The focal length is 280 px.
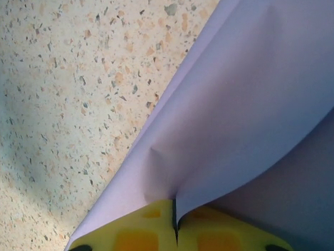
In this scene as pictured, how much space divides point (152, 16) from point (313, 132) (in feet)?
0.190

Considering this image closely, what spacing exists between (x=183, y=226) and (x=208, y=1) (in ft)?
0.197

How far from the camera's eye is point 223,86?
7.4 cm

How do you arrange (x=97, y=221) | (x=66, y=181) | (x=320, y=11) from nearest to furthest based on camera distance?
(x=320, y=11), (x=97, y=221), (x=66, y=181)

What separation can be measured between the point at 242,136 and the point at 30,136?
0.427ft

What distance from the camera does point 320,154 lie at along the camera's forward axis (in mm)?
65

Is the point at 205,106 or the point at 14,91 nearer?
the point at 205,106

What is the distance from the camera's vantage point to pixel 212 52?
0.244 feet

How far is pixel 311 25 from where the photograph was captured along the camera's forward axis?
60 mm

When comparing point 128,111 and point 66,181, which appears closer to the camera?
point 128,111

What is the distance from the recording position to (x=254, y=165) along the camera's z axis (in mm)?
75

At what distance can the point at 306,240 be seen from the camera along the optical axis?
0.235 ft

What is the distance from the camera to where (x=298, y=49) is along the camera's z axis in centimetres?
6.3

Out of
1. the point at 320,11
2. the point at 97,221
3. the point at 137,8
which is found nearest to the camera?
the point at 320,11

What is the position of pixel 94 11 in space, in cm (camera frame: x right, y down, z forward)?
(-2.8, -4.3, 10.5)

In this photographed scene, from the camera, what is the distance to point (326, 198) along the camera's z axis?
0.066m

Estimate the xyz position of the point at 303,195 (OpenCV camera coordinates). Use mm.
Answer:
(34, 17, 69)

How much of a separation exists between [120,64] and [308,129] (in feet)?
0.217

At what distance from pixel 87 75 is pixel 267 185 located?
0.265ft

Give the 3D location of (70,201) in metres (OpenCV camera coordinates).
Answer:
(-0.049, 0.039, 0.145)

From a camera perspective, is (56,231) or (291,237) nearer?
(291,237)

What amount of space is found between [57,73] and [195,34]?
0.255 feet

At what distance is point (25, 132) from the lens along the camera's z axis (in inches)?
6.44
